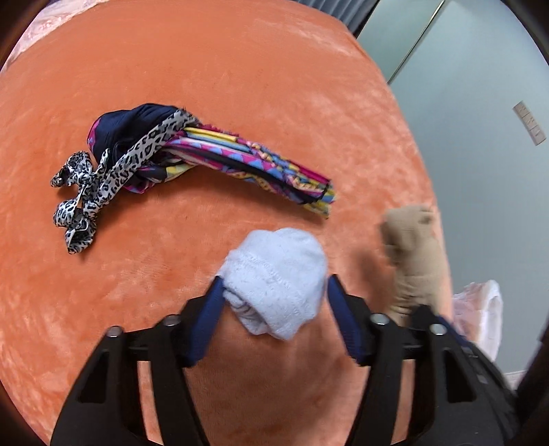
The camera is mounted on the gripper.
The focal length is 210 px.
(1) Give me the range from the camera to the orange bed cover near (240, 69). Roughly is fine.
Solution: 22 cm.
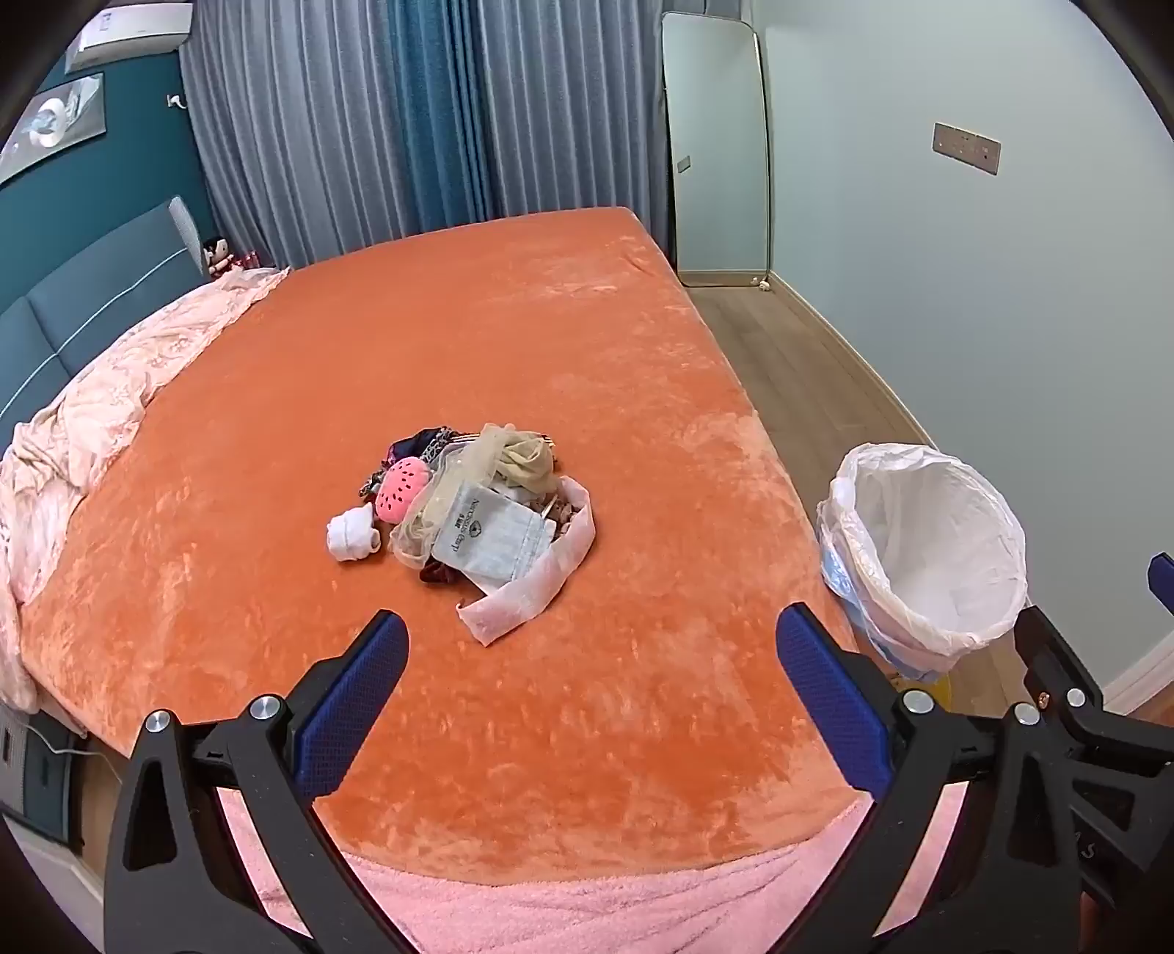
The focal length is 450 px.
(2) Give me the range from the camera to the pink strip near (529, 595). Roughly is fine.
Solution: 37 cm.
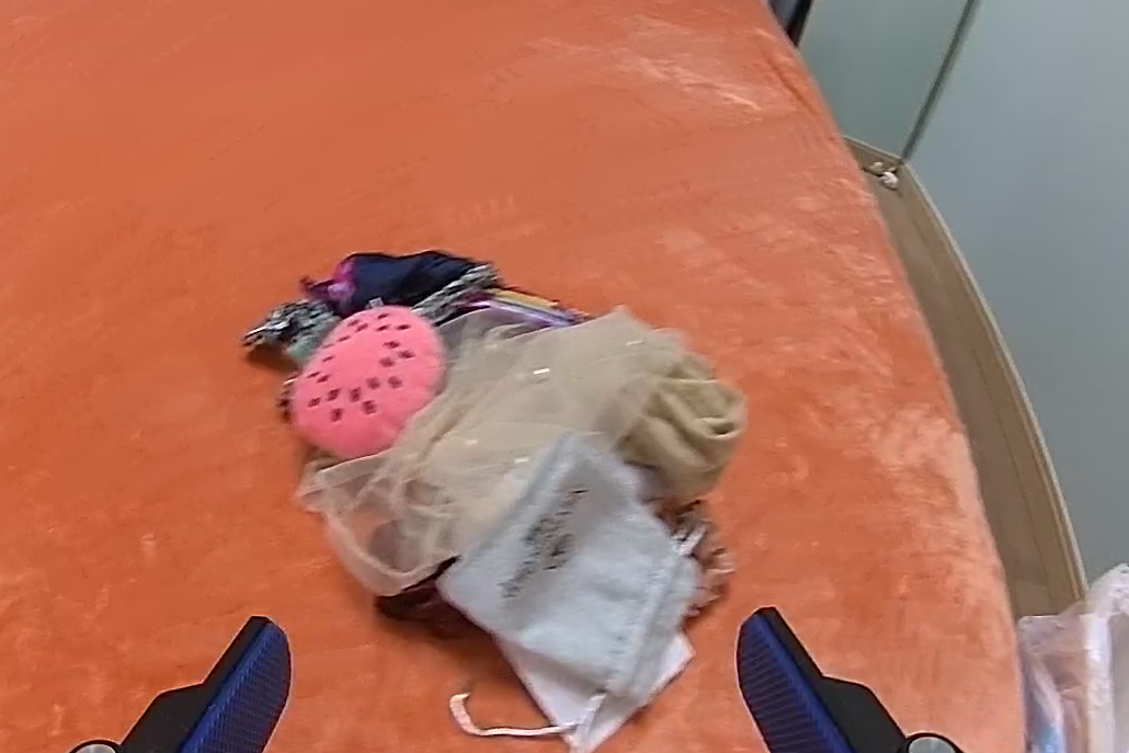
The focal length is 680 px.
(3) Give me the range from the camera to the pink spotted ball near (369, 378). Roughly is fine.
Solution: 28 cm.
